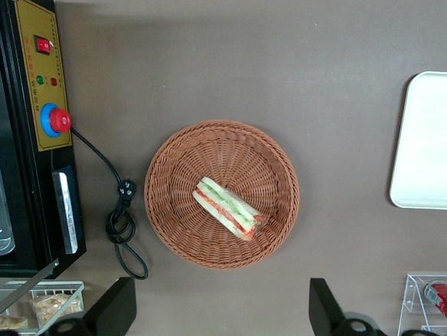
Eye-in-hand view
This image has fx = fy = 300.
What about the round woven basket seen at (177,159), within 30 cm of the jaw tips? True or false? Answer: False
